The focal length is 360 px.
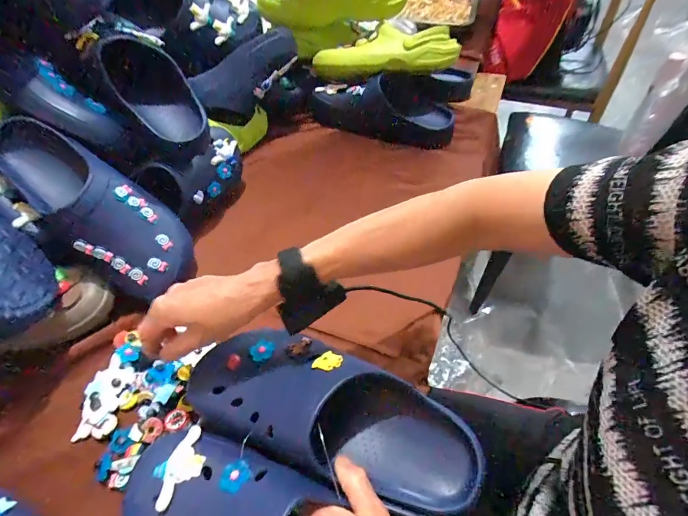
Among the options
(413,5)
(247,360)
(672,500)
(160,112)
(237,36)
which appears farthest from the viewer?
(413,5)

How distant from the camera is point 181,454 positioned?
0.323 meters

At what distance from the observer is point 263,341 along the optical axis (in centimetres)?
39.1

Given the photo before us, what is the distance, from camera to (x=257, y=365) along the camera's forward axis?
1.229 ft

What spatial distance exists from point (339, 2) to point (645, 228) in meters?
0.749

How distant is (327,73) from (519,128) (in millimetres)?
596

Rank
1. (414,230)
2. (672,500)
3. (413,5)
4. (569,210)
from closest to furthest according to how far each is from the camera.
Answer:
1. (672,500)
2. (569,210)
3. (414,230)
4. (413,5)

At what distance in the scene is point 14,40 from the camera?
1.531 ft

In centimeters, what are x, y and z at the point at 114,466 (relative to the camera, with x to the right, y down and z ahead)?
(-23.9, 21.7, 38.2)

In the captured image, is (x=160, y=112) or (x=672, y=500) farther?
(x=160, y=112)

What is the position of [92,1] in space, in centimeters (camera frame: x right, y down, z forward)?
(-33.5, -34.2, 47.9)

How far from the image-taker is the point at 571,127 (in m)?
1.061

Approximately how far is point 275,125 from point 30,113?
0.398 metres

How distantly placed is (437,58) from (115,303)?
0.684 m

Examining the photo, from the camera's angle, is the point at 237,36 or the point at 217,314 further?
the point at 237,36

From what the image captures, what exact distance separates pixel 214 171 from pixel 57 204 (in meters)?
0.208

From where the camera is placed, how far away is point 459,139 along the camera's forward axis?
2.317ft

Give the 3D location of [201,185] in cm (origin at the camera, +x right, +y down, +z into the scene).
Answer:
(-22.0, -11.3, 55.7)

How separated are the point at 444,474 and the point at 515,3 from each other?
4.554ft

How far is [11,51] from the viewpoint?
1.542ft

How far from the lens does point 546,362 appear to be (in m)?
1.058

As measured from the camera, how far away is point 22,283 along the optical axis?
1.319 feet
